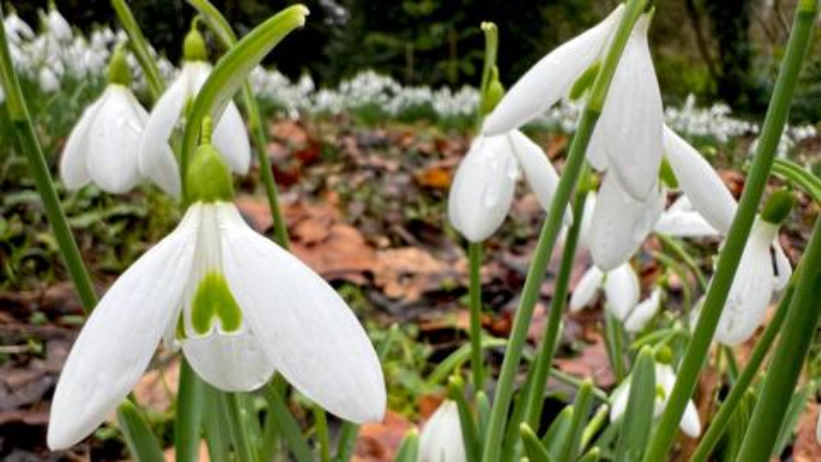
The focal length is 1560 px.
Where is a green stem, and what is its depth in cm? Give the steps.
Pixel: (555, 317)
Edge pixels: (531, 426), (582, 173)
Apparent span = √((582 - 531)² + (426 - 173)²) = 258 px
Actual span ≈ 3.6 cm
Depth = focal length × actual span / apparent span = 1560 × 3.6 / 258 = 21.8 cm
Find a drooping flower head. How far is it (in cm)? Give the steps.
Pixel: (219, 319)
Edge pixels: (82, 329), (353, 315)
Apparent span = √((353 - 82)² + (329 - 315)²) = 271 px
Actual span ≈ 2.5 cm
Depth = focal length × actual span / apparent span = 1560 × 2.5 / 271 = 14.4 cm
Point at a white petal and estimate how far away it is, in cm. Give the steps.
Pixel: (120, 337)
Edge pixels: (52, 449), (192, 223)
Apparent span = √((192 - 52)² + (449 - 223)²) = 266 px
Actual span ≈ 2.4 cm
Depth = focal length × actual span / apparent span = 1560 × 2.4 / 266 = 14.1 cm
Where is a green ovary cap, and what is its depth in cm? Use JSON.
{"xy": [209, 177], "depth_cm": 15.0}
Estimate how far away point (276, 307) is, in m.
0.144
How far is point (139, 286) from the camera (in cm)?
14.5
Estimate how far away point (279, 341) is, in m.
0.143
